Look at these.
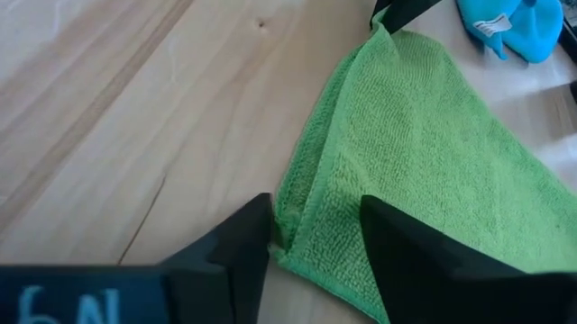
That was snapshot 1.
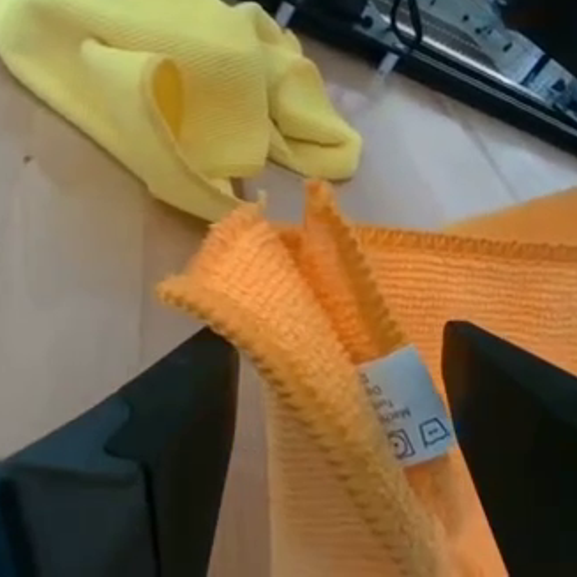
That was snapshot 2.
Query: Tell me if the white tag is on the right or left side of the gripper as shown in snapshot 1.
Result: Right.
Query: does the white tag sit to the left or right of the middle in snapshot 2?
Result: Right.
